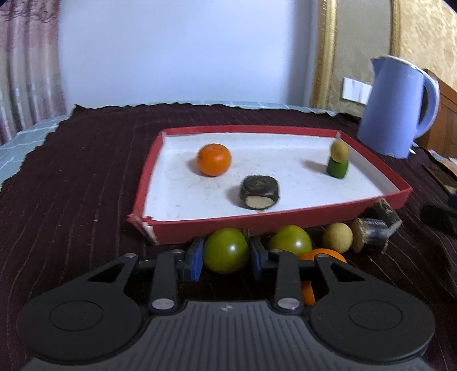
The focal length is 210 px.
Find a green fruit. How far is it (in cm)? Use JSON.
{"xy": [226, 250], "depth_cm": 13.0}
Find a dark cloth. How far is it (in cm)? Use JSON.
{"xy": [71, 177], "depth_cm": 24.6}
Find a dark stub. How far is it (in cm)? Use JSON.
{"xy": [259, 193], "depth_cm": 20.4}
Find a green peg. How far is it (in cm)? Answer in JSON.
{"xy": [338, 158], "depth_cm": 25.1}
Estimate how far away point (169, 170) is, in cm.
26.6
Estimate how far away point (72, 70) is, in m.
0.740
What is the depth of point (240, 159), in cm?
30.0
